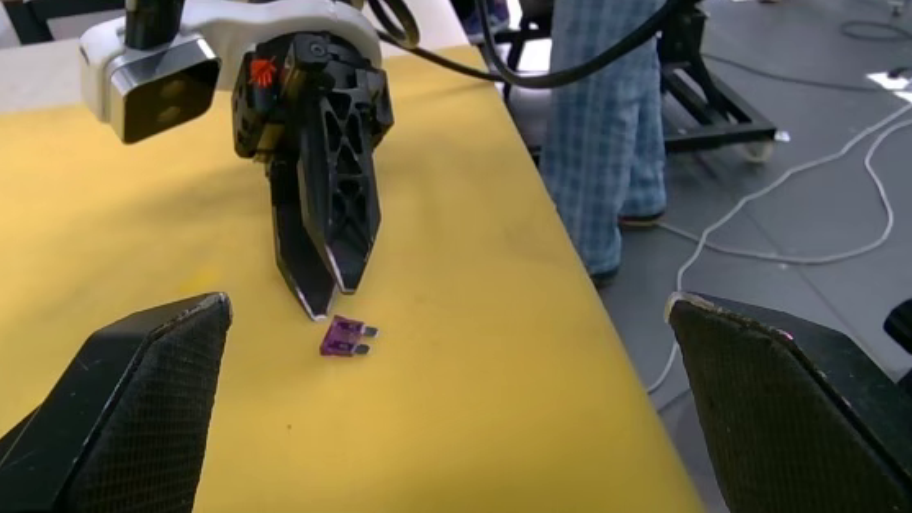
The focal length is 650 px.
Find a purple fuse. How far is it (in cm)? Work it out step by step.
Position in the image: (344, 340)
Endpoints: (327, 334), (366, 344)
Size in the image = sqrt((366 - 327)^2 + (344 - 334)^2) = 40 px
Physical size ≈ 1.6 cm
Depth = focal length * physical size / size in the image = 650 * 1.6 / 40 = 26.0 cm
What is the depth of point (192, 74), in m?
0.234
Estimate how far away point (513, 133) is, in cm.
37.5
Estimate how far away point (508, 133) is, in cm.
37.6
